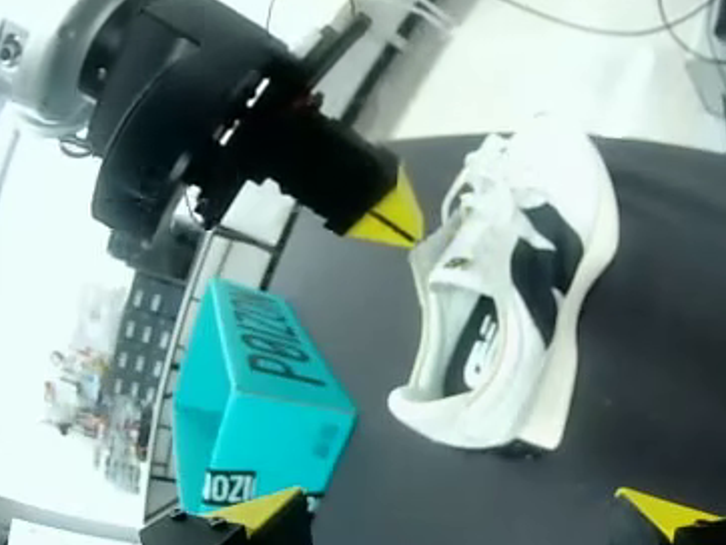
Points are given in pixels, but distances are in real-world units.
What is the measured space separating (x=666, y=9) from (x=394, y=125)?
1777mm

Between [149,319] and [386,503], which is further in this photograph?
[149,319]

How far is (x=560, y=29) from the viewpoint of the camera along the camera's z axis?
165.3cm

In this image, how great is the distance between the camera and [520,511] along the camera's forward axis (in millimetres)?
267

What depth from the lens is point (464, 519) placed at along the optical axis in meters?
0.31

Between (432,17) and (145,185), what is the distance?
10.302 ft

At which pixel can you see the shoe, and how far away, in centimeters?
(510, 297), 25.0 centimeters

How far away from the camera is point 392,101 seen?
2.83 metres

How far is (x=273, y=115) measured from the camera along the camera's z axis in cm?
17.2

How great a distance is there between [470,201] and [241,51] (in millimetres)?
206

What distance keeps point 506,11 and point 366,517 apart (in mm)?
2686

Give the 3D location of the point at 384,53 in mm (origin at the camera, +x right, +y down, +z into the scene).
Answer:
(76, -1799, 3149)

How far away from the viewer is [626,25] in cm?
130.6

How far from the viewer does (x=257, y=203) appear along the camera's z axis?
3.04 m

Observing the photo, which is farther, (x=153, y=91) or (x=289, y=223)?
(x=289, y=223)

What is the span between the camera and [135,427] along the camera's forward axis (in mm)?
2737

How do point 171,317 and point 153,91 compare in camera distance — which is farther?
point 171,317

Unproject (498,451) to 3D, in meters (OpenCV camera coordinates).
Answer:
(0.106, 0.144, 0.306)
